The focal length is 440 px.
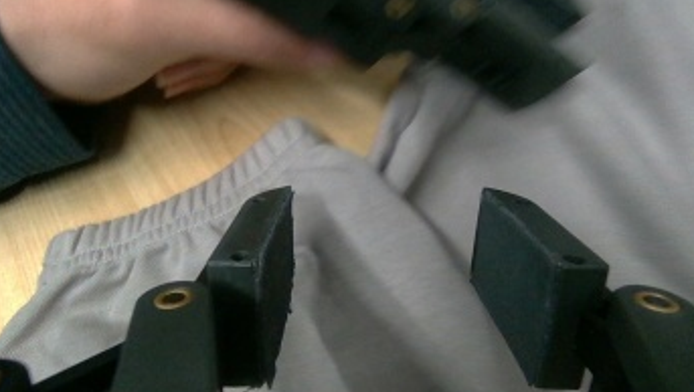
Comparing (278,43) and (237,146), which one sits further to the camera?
(237,146)

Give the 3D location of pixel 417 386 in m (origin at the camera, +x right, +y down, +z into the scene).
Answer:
(0.016, 0.044, 0.100)

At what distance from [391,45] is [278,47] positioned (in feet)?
0.111

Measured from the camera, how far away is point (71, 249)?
165 mm

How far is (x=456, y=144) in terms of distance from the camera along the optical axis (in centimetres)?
15.4

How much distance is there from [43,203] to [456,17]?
7.05 inches

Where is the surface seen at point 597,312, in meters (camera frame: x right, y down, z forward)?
(0.040, 0.018, 0.069)

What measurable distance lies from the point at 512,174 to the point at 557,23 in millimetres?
54

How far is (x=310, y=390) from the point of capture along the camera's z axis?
10.7cm

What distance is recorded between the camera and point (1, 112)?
0.157 metres

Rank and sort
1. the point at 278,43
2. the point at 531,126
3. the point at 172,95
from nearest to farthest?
the point at 278,43 → the point at 531,126 → the point at 172,95

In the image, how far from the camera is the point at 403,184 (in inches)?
5.54

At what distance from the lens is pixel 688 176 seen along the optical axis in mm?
136

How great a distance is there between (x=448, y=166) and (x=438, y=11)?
0.170 ft

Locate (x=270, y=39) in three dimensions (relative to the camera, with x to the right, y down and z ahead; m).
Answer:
(-0.022, -0.044, 0.125)

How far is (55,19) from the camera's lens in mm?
140

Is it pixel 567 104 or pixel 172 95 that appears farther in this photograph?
pixel 172 95

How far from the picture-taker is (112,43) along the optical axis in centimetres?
14.0

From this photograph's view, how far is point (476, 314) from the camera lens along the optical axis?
0.104 m

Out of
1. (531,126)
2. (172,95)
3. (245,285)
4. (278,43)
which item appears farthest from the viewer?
(172,95)

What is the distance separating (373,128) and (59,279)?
0.428 ft

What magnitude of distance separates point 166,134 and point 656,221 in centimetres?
18.0
